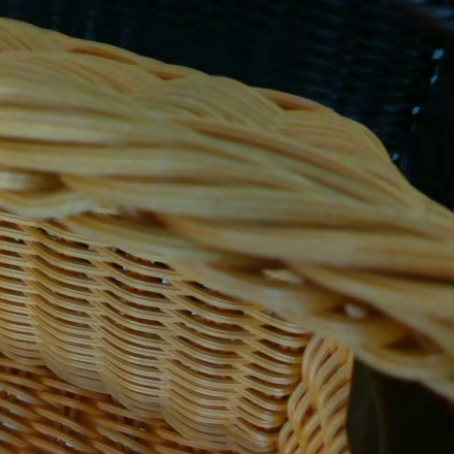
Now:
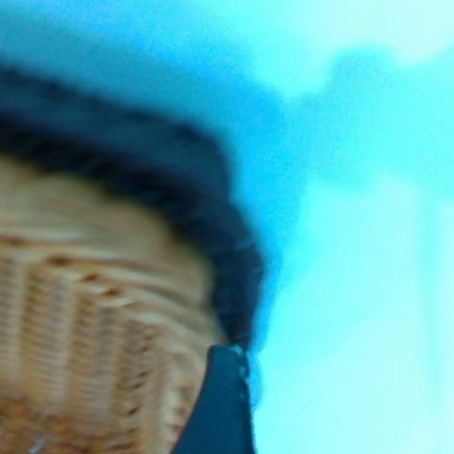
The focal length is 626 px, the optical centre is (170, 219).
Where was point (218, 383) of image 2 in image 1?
on the gripper
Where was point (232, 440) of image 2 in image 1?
on the gripper
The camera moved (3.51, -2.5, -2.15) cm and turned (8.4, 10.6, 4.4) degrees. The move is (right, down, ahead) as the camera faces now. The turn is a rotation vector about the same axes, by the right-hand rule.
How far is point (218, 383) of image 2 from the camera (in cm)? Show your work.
Same point in image 1: it moves with the camera, so can't triangulate
Depth by eye ≈ 10.7 cm
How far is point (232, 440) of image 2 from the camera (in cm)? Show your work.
Same point in image 1: it moves with the camera, so can't triangulate
Depth by eye ≈ 9.2 cm
